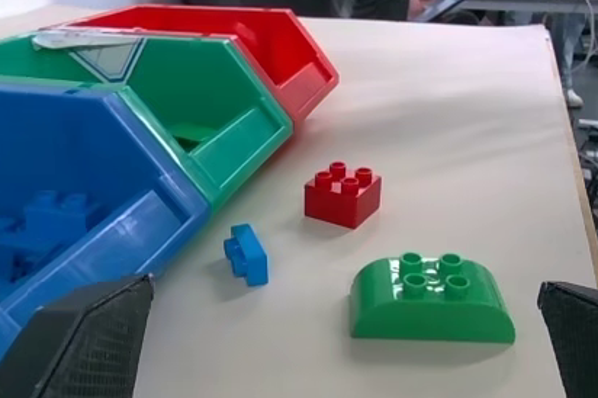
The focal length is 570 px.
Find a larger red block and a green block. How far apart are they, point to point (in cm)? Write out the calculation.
Larger red block: pixel (343, 199), depth ≈ 30.5 cm
Green block: pixel (414, 298), depth ≈ 22.1 cm
Gap in the image plane ≈ 5.2 cm
Depth gap = 30.5 - 22.1 = 8.4 cm
Straight-line distance = √(gap in the image plane² + depth gap²) = √(5.2² + 8.4²) = 9.9 cm
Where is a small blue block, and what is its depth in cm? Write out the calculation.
Position in the image: (246, 254)
Opposite edges: (230, 263), (262, 249)
Apparent span = √((262 - 230)² + (263 - 249)²) = 35 px
Real span ≈ 1.7 cm
Depth = focal length · real span / apparent span = 570 · 1.7 / 35 = 27.7 cm
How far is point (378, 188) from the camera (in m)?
0.32
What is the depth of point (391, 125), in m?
0.44
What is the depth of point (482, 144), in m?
0.40
